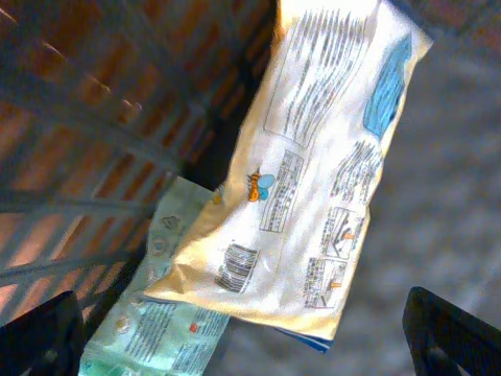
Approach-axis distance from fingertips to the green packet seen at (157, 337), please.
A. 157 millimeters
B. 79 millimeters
B.

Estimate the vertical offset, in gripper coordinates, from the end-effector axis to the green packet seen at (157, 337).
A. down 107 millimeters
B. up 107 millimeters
A.

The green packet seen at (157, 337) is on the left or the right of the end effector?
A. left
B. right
A.

